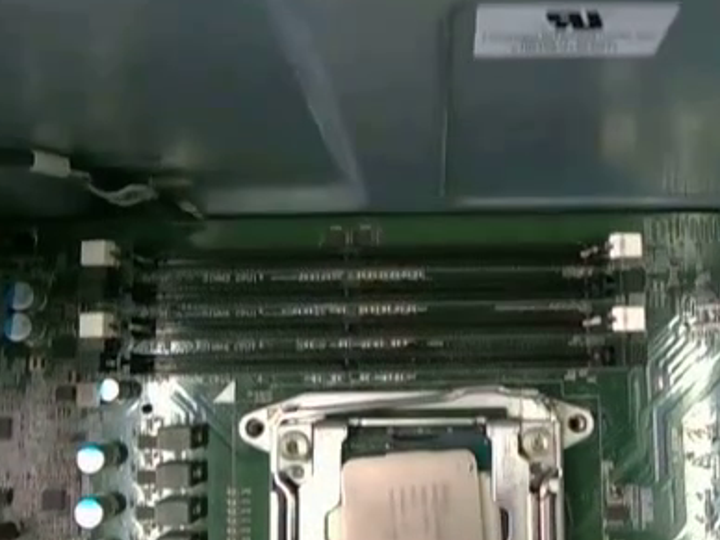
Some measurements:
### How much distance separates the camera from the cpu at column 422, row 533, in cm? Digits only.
20.0

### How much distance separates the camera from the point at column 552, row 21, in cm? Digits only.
11.1

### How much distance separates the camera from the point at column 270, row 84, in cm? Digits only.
13.9

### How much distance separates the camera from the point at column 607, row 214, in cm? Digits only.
21.5

